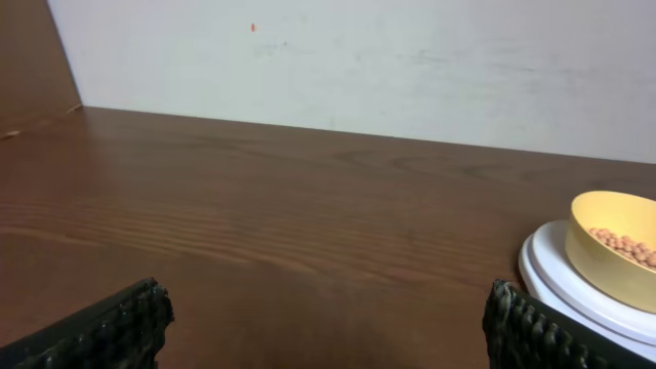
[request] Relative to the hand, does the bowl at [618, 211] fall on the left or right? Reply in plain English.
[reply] Right, no doubt.
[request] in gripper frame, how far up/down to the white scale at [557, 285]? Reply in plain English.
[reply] The gripper should go 13.0 cm down.
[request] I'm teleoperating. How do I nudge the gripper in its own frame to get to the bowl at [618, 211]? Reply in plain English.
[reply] Move the gripper 28.0 cm to the right, 9.3 cm down and 20.6 cm forward.
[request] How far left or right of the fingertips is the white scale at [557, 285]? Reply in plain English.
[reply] Close to 19.5 cm to the right.
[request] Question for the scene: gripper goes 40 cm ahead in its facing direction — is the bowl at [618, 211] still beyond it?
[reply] nope
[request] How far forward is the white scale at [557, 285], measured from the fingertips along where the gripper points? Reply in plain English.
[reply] Something like 14.6 cm.
